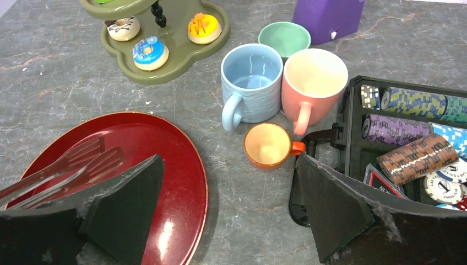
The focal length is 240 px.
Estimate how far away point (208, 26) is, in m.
0.47
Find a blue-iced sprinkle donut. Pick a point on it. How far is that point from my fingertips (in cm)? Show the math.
Where the fingertips would meet: at (229, 160), depth ≈ 15.0 cm
Blue-iced sprinkle donut: at (150, 49), depth ≈ 45.8 cm
Ahead = object depth - fingertip depth = 45.8 - 15.0 = 30.8 cm
Right of the fingertips ≈ -15.7 cm
Down from the fingertips ≈ -17.7 cm
Straight-line distance = √(ahead² + right² + down²) = √(30.8² + (-15.7)² + (-17.7)²) = 38.8 cm
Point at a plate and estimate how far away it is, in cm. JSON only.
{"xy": [138, 132], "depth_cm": 41.0}
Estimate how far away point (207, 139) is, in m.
0.40
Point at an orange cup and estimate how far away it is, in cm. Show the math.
Position in the image: (270, 146)
Edges: (247, 157), (288, 133)
Apparent size = √((288 - 247)² + (157 - 133)²) = 48 px
Real size ≈ 6.5 cm
Depth = focal length × real size / apparent size = 240 × 6.5 / 48 = 32.5 cm
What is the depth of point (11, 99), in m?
0.48
